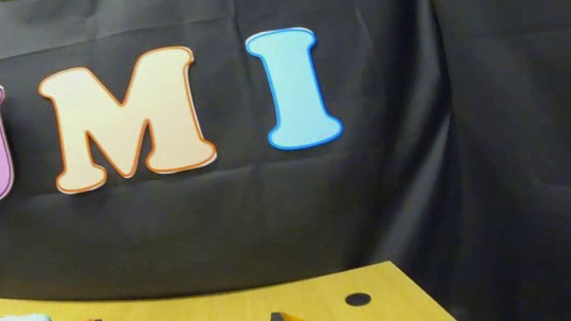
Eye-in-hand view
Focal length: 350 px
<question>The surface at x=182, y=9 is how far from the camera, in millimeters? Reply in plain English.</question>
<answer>It's about 713 mm away.</answer>
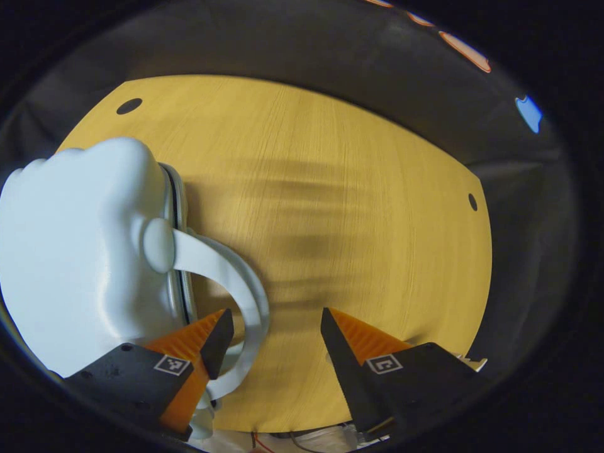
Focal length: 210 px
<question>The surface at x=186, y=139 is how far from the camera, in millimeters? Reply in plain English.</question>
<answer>It's about 217 mm away.</answer>
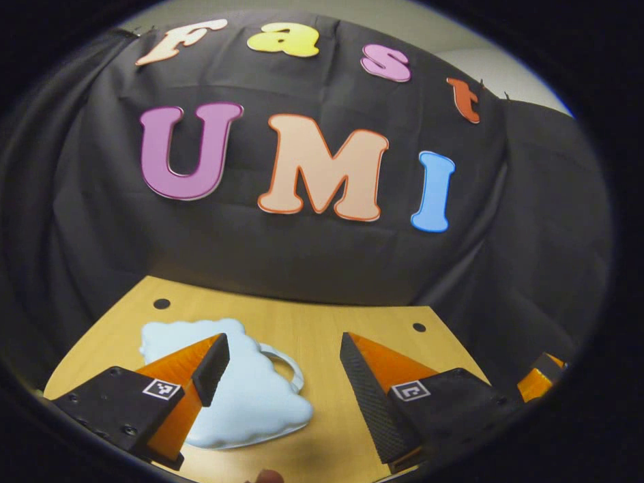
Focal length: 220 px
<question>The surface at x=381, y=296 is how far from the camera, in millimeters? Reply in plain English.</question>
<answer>It's about 683 mm away.</answer>
